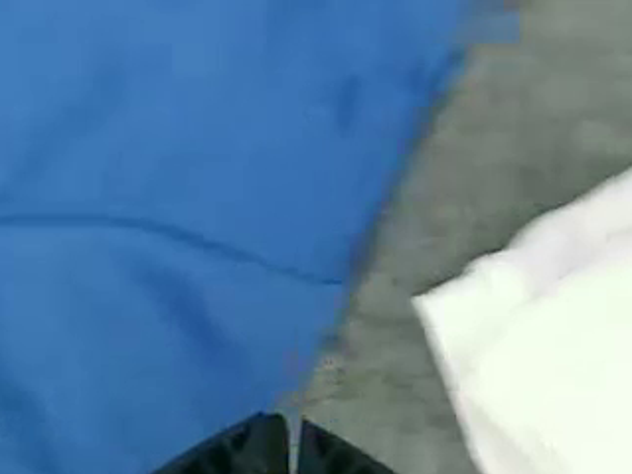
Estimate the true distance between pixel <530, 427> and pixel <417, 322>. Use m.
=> About 0.044 m, straight-line.
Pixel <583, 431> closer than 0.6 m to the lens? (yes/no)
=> yes
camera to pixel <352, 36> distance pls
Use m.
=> Approximately 0.249 m.
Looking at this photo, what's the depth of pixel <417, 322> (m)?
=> Looks like 0.258 m.
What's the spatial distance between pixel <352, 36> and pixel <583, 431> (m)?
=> Around 0.126 m.
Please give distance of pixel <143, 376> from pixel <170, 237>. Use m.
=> Looks like 0.040 m.
